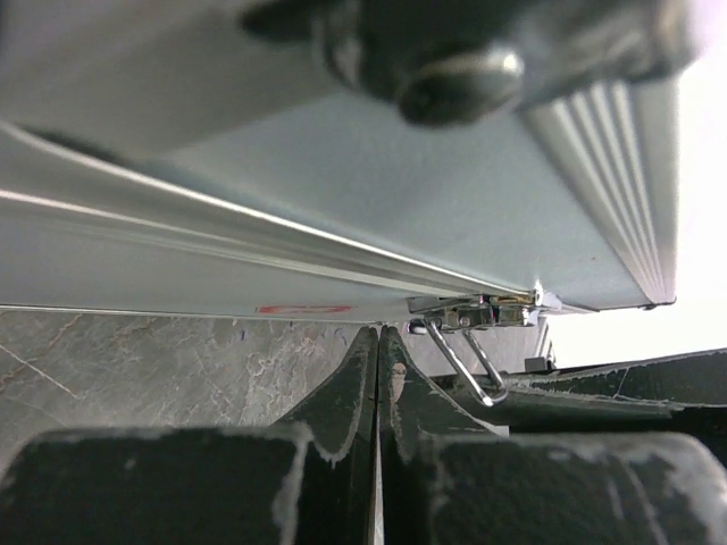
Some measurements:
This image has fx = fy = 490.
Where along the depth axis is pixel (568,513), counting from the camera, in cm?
2.9 cm.
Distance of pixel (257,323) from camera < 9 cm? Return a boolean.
False
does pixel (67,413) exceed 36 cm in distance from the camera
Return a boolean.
False
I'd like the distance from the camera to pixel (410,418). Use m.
0.079 m.
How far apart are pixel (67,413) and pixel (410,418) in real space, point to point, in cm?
12.1 cm.
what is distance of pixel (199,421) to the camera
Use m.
0.188 m.
